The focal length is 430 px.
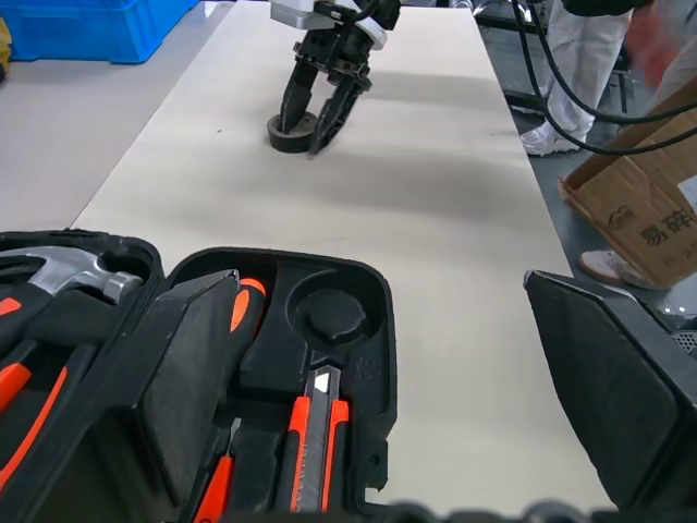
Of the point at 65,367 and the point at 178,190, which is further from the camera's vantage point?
the point at 178,190

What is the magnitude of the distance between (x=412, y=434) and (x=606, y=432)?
0.16 metres

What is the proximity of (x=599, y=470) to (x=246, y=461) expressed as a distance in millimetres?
161

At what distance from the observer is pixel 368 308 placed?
0.26 meters

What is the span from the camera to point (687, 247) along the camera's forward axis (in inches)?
37.88

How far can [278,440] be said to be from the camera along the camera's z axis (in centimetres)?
20.2

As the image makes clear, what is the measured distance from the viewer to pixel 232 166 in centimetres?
38.1

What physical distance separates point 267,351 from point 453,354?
11.0 cm

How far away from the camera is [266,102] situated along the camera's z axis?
0.46 metres

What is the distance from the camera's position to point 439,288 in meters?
0.29

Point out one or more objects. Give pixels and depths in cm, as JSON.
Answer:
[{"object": "round pocket", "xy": [332, 317], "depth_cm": 25.2}]

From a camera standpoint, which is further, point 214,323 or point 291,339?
point 291,339

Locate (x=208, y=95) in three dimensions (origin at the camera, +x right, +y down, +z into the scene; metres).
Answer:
(-0.152, -0.184, 0.465)

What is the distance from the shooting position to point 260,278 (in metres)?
0.27

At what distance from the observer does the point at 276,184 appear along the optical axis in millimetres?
365

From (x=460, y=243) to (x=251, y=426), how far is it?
0.20 m

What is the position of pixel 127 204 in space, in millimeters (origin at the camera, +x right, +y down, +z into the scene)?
(-176, -47, 341)

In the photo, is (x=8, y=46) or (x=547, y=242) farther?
(x=8, y=46)
